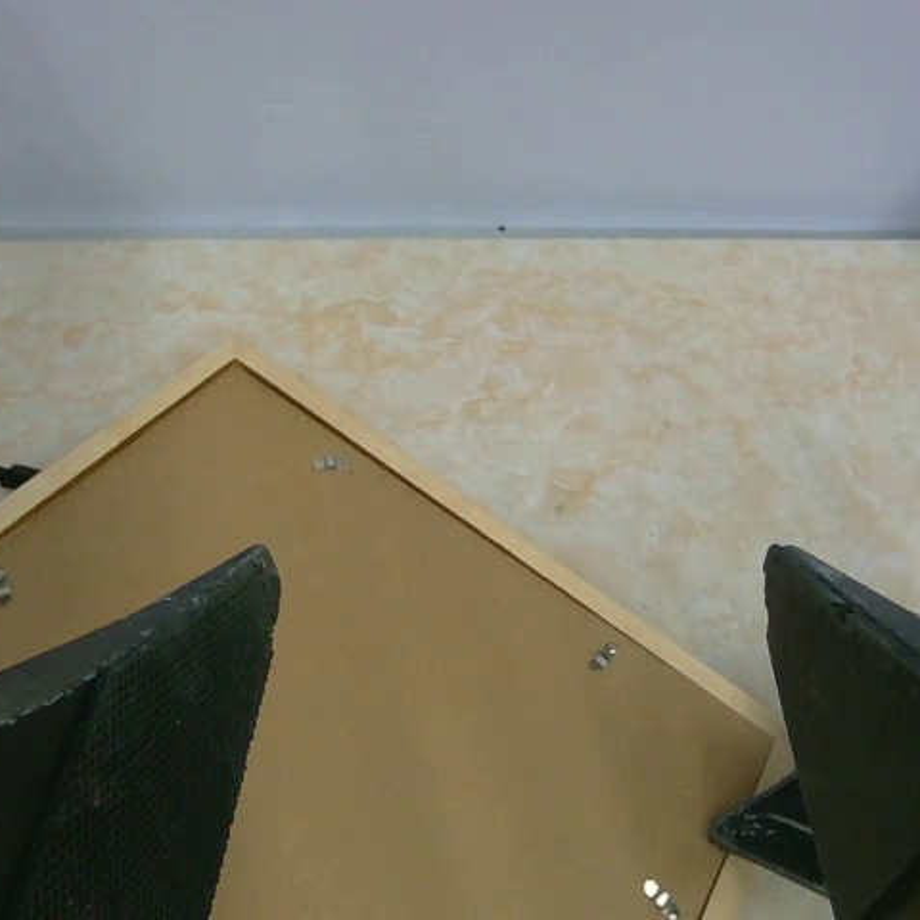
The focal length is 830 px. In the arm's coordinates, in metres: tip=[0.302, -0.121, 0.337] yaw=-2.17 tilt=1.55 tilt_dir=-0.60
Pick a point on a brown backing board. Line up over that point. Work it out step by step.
Brown backing board: pixel (487, 781)
Where the gripper would land: (352, 907)
Gap right in the picture ≈ 0.063 m
Gap up in the picture ≈ 0.064 m
Picture right, in the arm's axes = (cos(yaw), sin(yaw)) = (cos(-2.17), sin(-2.17)) = (-0.564, -0.826)
Picture up, in the arm's axes = (-sin(yaw), cos(yaw)) = (0.826, -0.564)
Move = gap right × picture right + gap up × picture up = 0.063 × (-0.564, -0.826) + 0.064 × (0.826, -0.564) = (0.017, -0.088) m
Target = tip + move = (0.302, -0.121) + (0.017, -0.088) = (0.319, -0.209) m
Distance to move = √(0.017² + (-0.088)²) = 0.090 m
Lined up to begin with (within 0.02 m)? 0.090 ≥ 0.02, so no
